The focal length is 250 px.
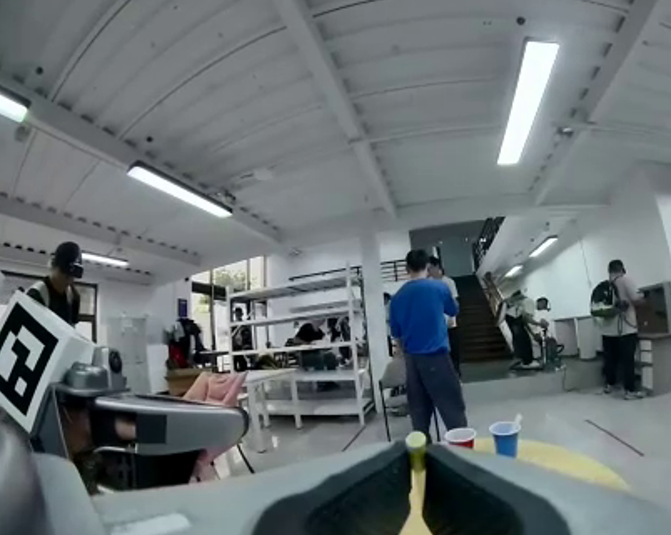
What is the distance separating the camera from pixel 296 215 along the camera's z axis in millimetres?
4154

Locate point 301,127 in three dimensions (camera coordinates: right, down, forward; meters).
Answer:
(-0.371, -1.341, 2.460)

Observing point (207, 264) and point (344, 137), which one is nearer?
point (344, 137)

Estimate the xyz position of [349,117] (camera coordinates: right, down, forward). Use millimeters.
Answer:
(63, -1247, 2070)

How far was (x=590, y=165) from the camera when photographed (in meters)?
2.245

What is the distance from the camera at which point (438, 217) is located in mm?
3647

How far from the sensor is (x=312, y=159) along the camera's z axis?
2.914 metres

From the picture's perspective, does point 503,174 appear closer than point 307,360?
Yes

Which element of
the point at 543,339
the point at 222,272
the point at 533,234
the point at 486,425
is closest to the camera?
the point at 486,425

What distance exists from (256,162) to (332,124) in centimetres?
99.4

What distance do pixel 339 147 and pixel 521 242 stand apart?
191.65 inches

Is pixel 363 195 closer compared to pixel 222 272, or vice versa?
pixel 363 195

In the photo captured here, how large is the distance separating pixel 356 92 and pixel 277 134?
869 millimetres

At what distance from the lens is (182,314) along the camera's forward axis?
23.132ft

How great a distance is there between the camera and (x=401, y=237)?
707.4 cm

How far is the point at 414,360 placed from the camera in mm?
1657

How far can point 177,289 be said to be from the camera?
23.326 ft

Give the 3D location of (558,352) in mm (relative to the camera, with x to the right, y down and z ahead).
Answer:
(3911, 1386, 3188)

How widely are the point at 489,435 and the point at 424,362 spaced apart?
1.250 meters

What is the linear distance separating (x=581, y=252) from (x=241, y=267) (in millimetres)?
9129

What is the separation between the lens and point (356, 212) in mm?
4116

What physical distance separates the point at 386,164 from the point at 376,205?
996 mm

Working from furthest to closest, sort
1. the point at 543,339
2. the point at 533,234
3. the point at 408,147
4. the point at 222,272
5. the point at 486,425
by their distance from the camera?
the point at 222,272 → the point at 533,234 → the point at 543,339 → the point at 408,147 → the point at 486,425
